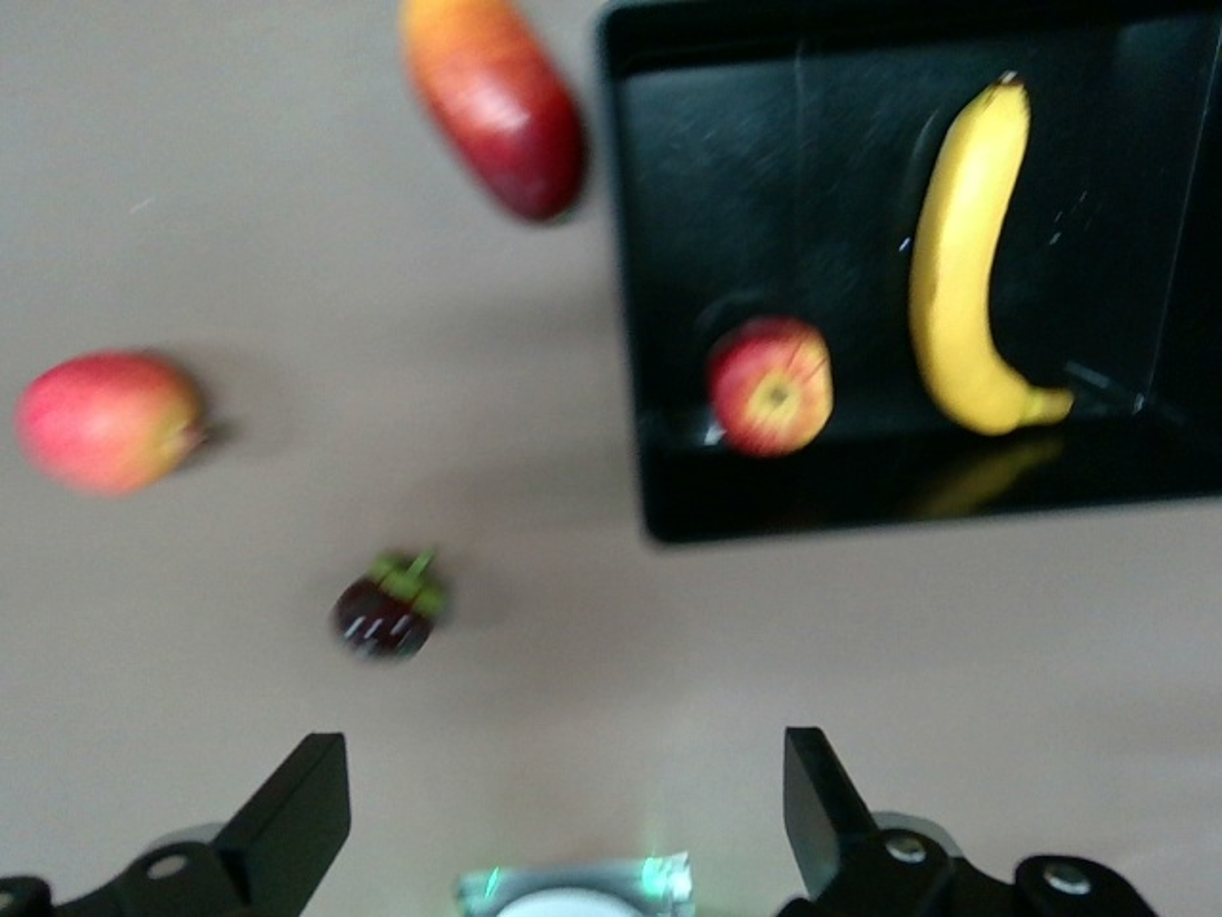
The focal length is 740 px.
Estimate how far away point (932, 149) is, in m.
0.39
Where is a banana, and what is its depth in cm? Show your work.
Location: (978, 390)
Edges: (955, 121), (1002, 433)
Span in pixels = sqrt((1002 - 955)^2 + (433 - 121)^2) = 316 px
True span ≈ 17.3 cm
Depth = focal length * true span / span in pixels = 740 * 17.3 / 316 = 40.5 cm
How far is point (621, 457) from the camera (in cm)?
46.2
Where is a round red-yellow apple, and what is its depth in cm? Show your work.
Location: (770, 367)
Edges: (709, 385), (831, 385)
Span in pixels = 831 - 709 = 122 px
True span ≈ 6.3 cm
Depth = focal length * true span / span in pixels = 740 * 6.3 / 122 = 38.2 cm
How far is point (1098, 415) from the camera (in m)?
0.45
